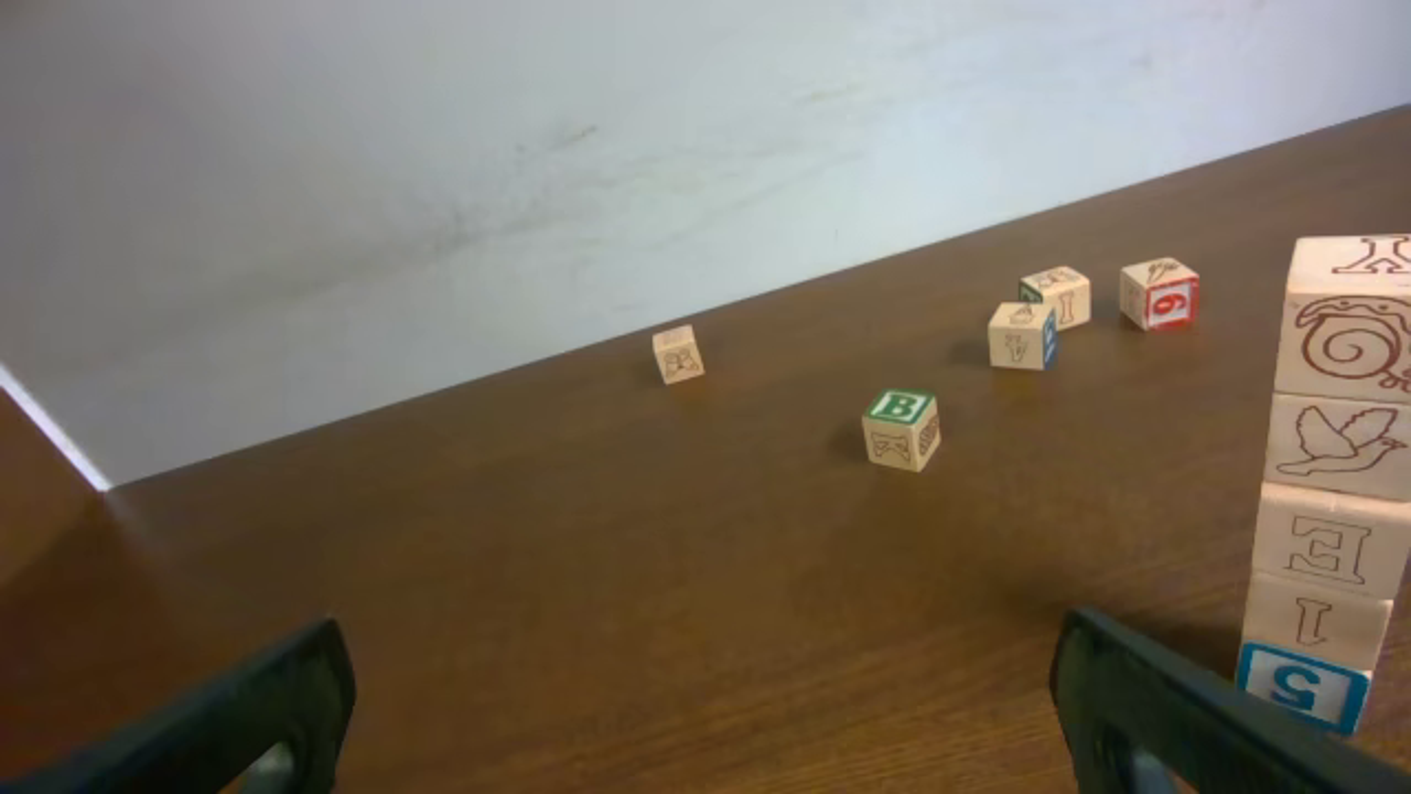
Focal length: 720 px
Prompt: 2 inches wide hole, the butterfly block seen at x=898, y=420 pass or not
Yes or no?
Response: yes

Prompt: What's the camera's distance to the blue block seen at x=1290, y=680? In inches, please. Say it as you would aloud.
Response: nine inches

